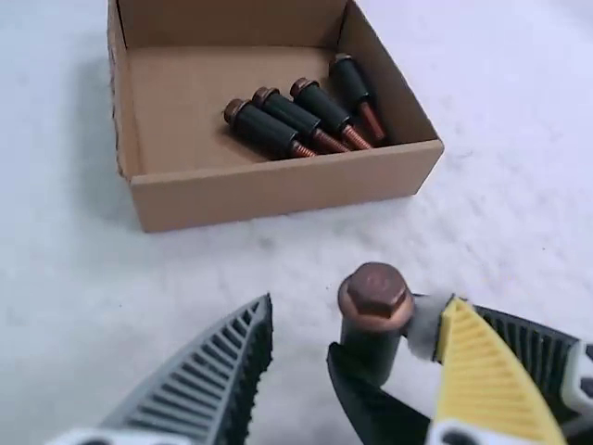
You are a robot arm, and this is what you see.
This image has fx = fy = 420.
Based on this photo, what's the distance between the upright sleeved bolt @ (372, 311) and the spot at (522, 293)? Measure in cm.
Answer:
14.1
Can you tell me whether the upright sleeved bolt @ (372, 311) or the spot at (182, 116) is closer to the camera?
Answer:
upright sleeved bolt @ (372, 311)
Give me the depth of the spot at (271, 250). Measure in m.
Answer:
0.208
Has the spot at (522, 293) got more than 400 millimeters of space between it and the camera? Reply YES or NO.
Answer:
NO
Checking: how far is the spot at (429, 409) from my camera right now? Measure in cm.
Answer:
17.8
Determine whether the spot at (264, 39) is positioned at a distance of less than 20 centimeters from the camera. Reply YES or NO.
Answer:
NO
